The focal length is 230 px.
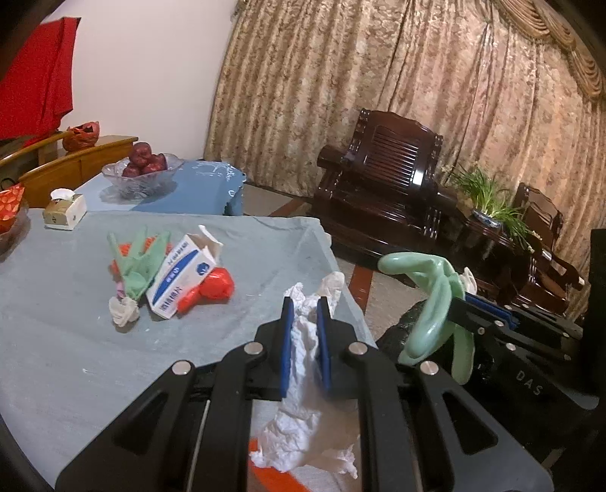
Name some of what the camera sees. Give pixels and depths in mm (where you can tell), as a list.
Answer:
- potted plant [489, 204]: 1234 mm
- grey-blue tablecloth [57, 341]
- red wrapper [212, 290]: 284 mm
- crumpled white tissue [303, 409]: 82 mm
- tissue box [64, 210]
- blue-white carton [186, 276]: 256 mm

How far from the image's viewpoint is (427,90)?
1414mm

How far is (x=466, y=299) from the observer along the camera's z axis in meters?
0.148

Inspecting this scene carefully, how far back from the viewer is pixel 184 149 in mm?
1952

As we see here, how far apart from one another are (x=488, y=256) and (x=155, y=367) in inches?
94.87

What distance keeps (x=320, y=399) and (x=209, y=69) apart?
2.662 m

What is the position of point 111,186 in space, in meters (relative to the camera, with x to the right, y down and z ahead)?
(-0.647, -0.208, 0.559)

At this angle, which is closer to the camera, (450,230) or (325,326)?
(325,326)

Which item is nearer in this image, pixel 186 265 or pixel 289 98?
pixel 186 265

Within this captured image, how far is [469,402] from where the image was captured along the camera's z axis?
44 millimetres

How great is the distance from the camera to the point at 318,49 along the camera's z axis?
5.062 feet

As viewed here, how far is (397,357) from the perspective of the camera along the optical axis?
25.7cm

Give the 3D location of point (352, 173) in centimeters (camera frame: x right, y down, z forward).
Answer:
(36.4, -57.6, 170.5)

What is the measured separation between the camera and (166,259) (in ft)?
0.894

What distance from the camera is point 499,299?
130.7 centimetres

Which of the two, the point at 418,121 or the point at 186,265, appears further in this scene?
the point at 418,121

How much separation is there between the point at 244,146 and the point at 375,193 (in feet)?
4.535

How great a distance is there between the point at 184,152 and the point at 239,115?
667 millimetres
